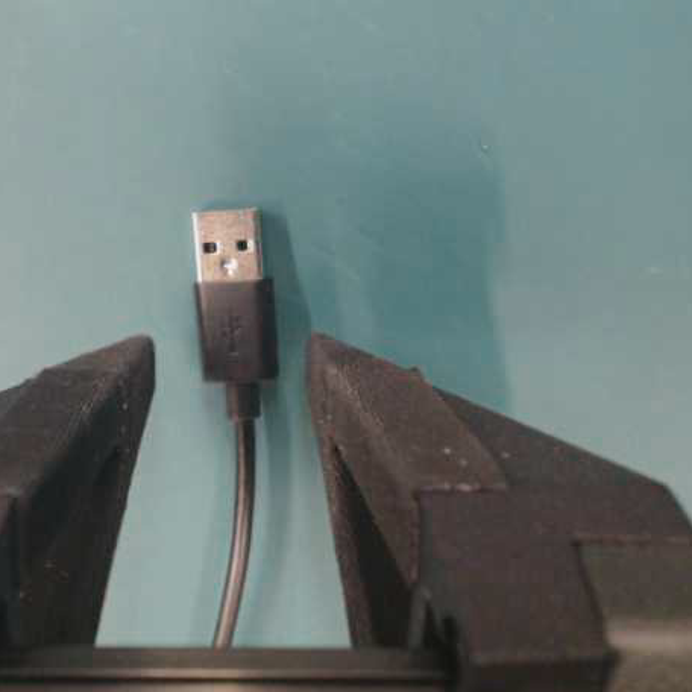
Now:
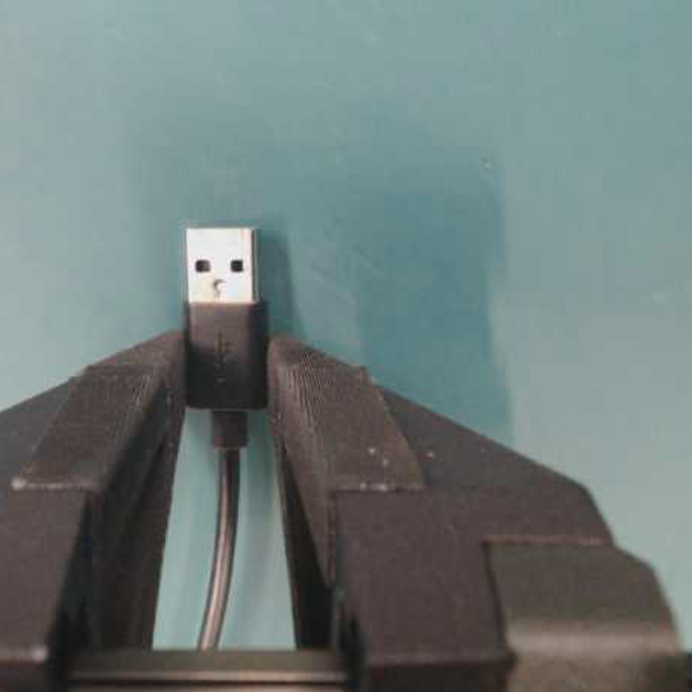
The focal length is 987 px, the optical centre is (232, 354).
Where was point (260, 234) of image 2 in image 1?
[262, 213]
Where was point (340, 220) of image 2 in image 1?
[340, 199]
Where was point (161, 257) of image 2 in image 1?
[169, 240]
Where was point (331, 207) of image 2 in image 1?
[331, 186]
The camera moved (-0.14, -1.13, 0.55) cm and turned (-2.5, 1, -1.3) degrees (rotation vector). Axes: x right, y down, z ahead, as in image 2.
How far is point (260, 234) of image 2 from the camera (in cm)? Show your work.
Same point in image 1: (262, 213)
Lens distortion: small
Corrected for the turn = (262, 213) rotated by (2.5, -1, 1.3) degrees = (249, 169)
Parallax in y = 169 - 234 = -65 px
Pixels from centre = 169 - 354 = -185 px
Depth = (focal length * move down - pixels from centre * move ahead) / parallax = (987 * (-1.13) - (-185) * 0.55) / (-65) = (-1115.31 - (-101.75)) / (-65) = -1013.56 / (-65) = 15.6 cm
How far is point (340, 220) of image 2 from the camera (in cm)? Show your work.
Same point in image 1: (340, 199)
Lens distortion: small
Corrected for the turn = (340, 199) rotated by (2.5, -1, 1.3) degrees = (327, 157)
Parallax in y = 157 - 220 = -63 px
Pixels from centre = 157 - 354 = -197 px
Depth = (focal length * move down - pixels from centre * move ahead) / parallax = (987 * (-1.13) - (-197) * 0.55) / (-63) = (-1115.31 - (-108.35)) / (-63) = -1006.96 / (-63) = 16.0 cm
